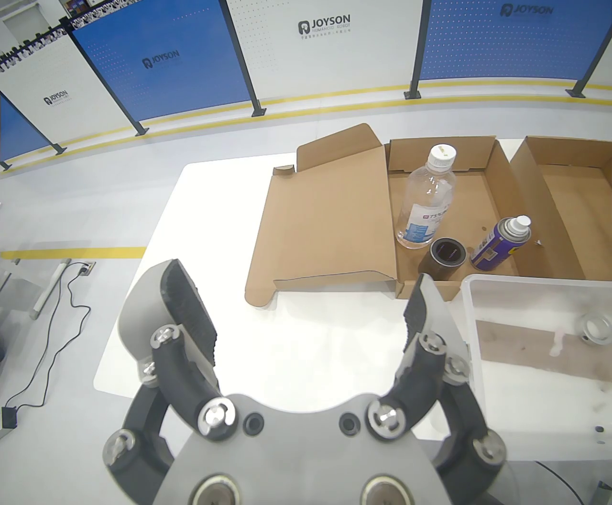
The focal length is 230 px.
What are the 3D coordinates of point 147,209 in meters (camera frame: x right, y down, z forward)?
(-1.269, -0.437, 1.835)

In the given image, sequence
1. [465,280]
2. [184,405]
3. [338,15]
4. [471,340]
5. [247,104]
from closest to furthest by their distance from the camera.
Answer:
[184,405], [471,340], [465,280], [338,15], [247,104]

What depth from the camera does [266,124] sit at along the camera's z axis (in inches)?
85.27

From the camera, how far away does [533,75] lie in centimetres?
170.1

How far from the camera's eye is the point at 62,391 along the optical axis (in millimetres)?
1187

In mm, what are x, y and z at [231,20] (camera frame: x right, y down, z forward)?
(-561, -1929, 1685)

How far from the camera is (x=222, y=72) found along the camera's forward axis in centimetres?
203.6

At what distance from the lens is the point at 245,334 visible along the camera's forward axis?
0.400 meters

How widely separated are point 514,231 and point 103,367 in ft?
2.376

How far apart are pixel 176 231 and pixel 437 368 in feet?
1.962

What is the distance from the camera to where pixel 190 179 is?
2.070 feet

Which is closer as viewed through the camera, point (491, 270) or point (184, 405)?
point (184, 405)

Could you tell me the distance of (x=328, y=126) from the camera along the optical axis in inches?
78.04

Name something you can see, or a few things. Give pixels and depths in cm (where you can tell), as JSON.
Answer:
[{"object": "black cylinder", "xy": [447, 256], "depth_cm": 34.3}, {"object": "water bottle", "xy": [425, 205]}, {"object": "blue spray can", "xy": [499, 244], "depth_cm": 31.4}]

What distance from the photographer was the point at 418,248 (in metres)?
0.418

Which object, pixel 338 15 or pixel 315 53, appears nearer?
pixel 338 15

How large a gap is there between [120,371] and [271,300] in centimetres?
31.6

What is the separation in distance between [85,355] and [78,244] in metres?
1.027
